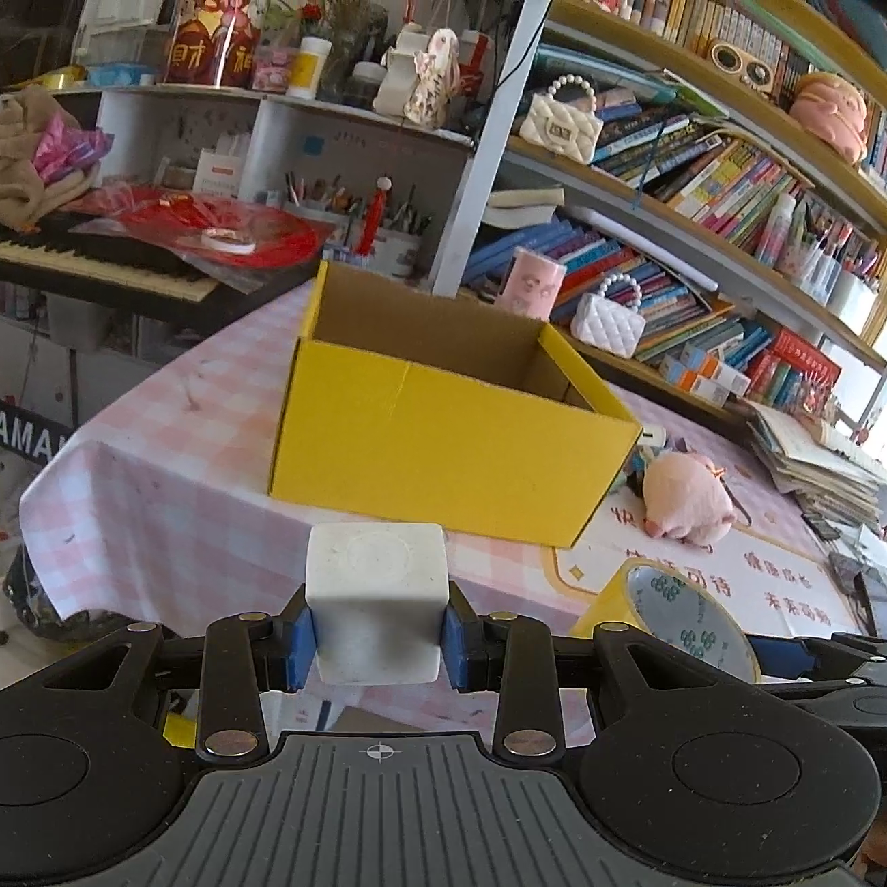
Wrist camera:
If this photo were mirrored side-to-side, on which side of centre would the keyboard piano be: right or left?
Answer:
right
If a robot asked for the item further right, in the camera's view, chose wrongly, which did it take, the white cube at column 376, row 601 or the keyboard piano?
Answer:
the keyboard piano
If the photo is cropped starting at the lower edge, would the white cube at column 376, row 601 be removed before the keyboard piano?
Answer:
yes
Does `assert z(the white cube at column 376, row 601) <= z(the keyboard piano)` pass, with z the distance along the camera's optical axis?
Answer:
yes
If y grows downward from the top of the photo, does the keyboard piano have a smaller y than the white cube at column 376, row 601?
Answer:
yes
Suppose a person claims the keyboard piano is farther from the lens than the white cube at column 376, row 601. Is that person wrong or right?
Answer:
right
